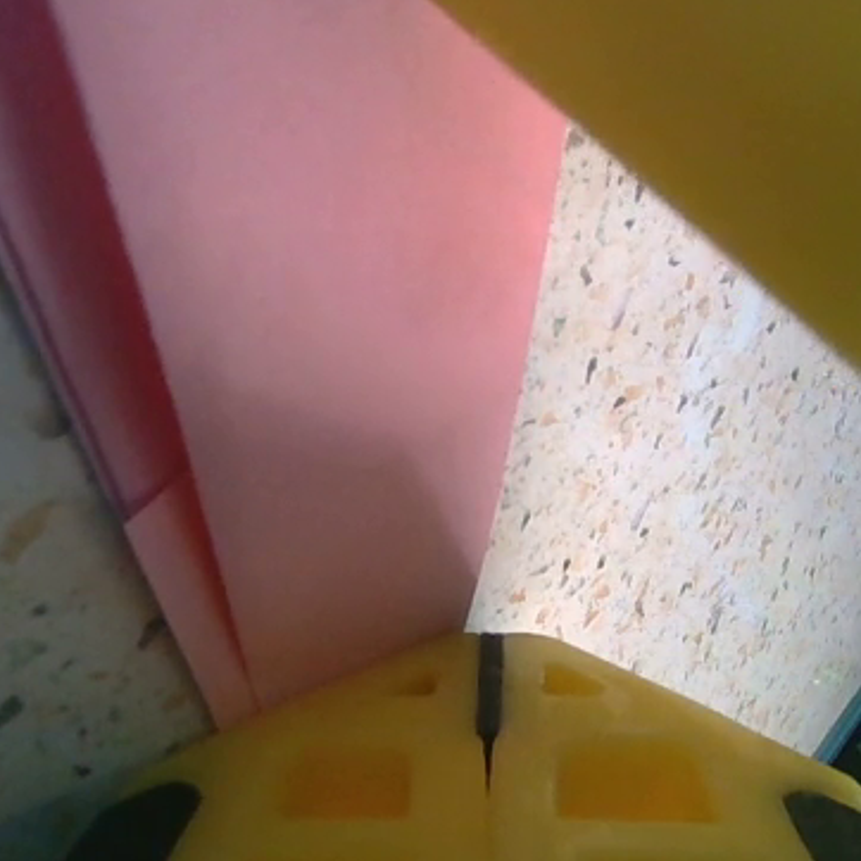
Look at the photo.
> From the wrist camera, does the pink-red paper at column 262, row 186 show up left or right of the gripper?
left
